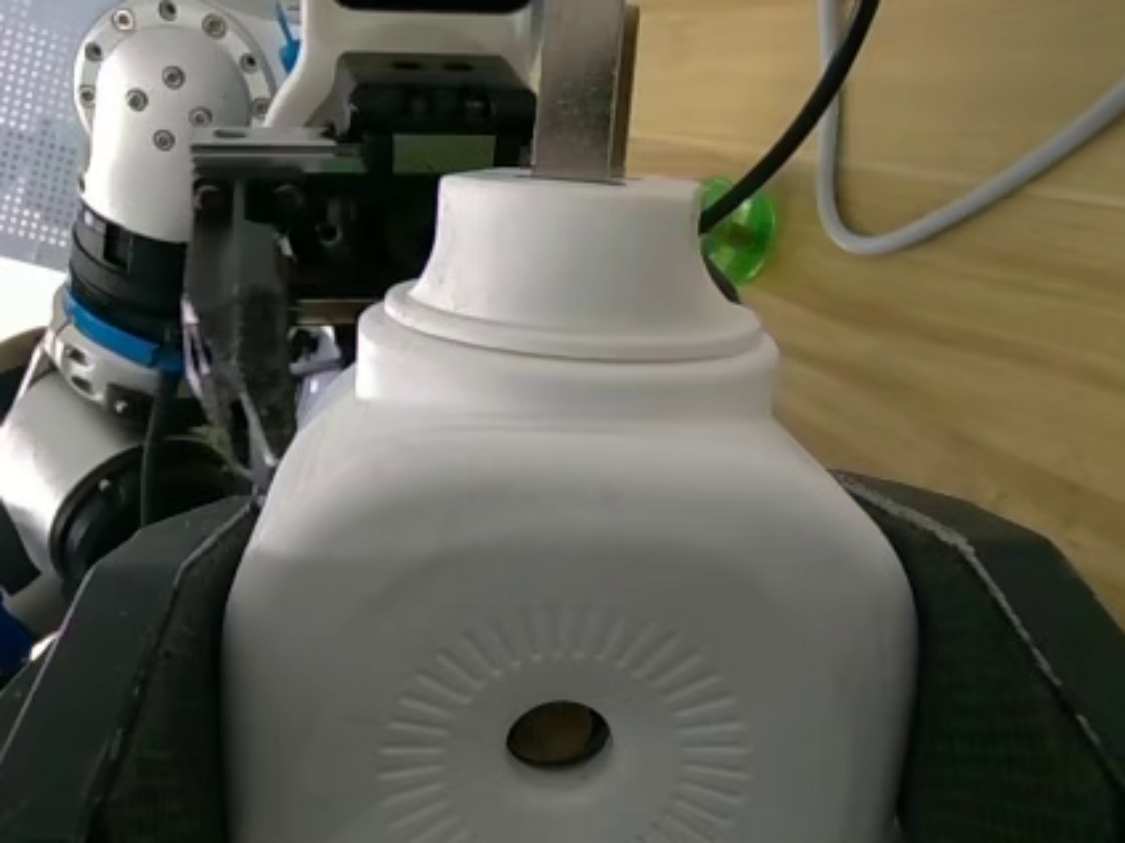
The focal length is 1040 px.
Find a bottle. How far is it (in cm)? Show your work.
Position in the image: (571, 642)
Endpoints: (231, 595), (915, 623)
Apparent span = √((915 − 231)² + (623 − 595)²) = 685 px
Actual span ≈ 5.4 cm
Depth = focal length × actual span ÷ apparent span = 1040 × 5.4 ÷ 685 = 8.2 cm
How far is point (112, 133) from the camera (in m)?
0.29
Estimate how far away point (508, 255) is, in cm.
8.3
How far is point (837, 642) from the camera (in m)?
0.08
